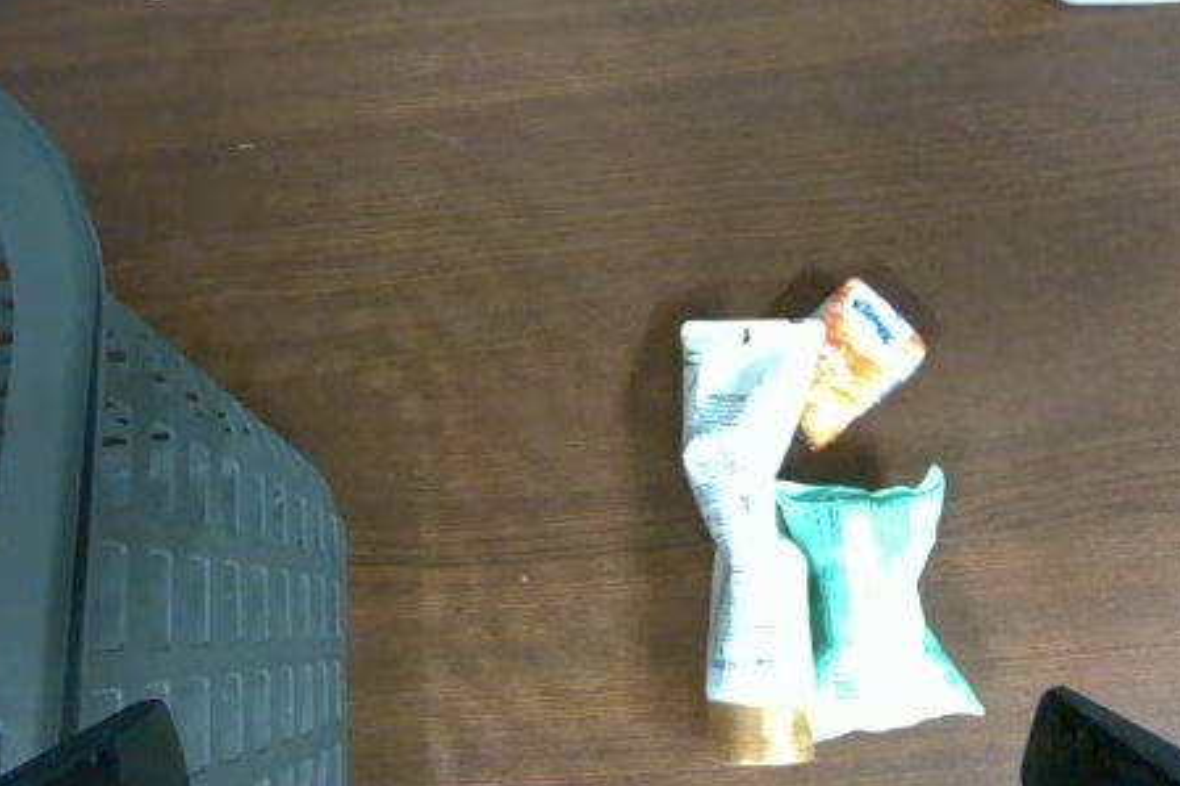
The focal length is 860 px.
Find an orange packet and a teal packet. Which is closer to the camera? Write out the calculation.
Orange packet: at (873, 353), depth: about 41.9 cm
Teal packet: at (889, 679), depth: about 37.3 cm
Depths: 37.3 < 41.9
Closer to the camera: teal packet
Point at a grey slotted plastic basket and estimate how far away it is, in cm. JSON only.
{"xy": [56, 534], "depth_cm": 16.5}
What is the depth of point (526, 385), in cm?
45.9
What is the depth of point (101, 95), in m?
0.52
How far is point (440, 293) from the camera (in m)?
0.47
